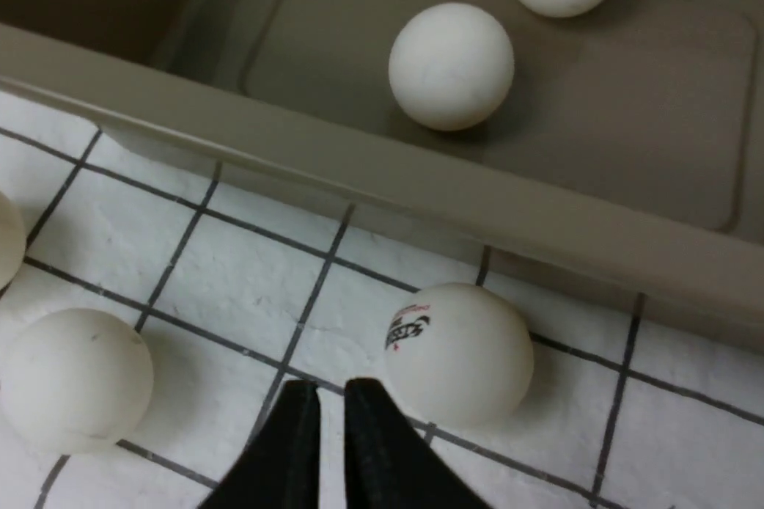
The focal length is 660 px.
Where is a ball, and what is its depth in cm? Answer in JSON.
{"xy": [78, 374], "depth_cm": 17.2}
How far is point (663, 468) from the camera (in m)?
0.191
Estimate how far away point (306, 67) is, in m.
0.250
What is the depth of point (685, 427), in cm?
19.5
